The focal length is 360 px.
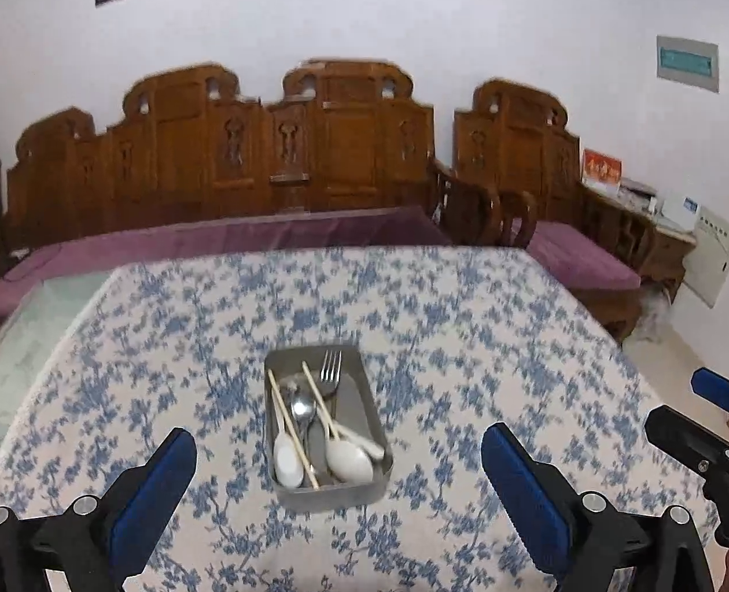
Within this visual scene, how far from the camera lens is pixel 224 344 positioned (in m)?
0.528

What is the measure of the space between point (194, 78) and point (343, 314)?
1.253 metres

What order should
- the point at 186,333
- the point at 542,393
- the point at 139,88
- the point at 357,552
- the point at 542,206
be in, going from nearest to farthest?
the point at 357,552, the point at 542,393, the point at 186,333, the point at 139,88, the point at 542,206

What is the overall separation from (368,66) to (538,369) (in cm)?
131.0

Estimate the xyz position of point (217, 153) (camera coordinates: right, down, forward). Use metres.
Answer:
(-0.579, -0.591, 1.275)

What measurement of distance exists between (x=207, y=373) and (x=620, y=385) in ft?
2.212

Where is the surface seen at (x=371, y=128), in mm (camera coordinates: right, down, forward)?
(38, -690, 1346)

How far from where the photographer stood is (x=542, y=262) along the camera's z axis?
3.506 feet

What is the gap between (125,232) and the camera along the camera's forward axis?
4.111 feet

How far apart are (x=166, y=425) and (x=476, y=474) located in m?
0.388

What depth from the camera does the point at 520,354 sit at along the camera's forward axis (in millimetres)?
545

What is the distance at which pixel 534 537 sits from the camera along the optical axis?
0.070 m

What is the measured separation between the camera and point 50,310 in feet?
1.895

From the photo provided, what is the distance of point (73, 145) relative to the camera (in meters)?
1.109

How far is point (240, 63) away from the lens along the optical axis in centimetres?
117.2

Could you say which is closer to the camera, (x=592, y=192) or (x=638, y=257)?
(x=638, y=257)

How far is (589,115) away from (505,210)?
104.4cm

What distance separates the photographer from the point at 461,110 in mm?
1383

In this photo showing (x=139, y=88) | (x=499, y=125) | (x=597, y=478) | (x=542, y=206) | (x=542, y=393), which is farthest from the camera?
(x=542, y=206)

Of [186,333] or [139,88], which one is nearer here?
[186,333]

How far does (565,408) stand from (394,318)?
0.319 metres

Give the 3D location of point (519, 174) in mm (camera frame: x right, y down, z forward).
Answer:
(726, -575, 1486)

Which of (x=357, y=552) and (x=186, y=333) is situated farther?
(x=186, y=333)
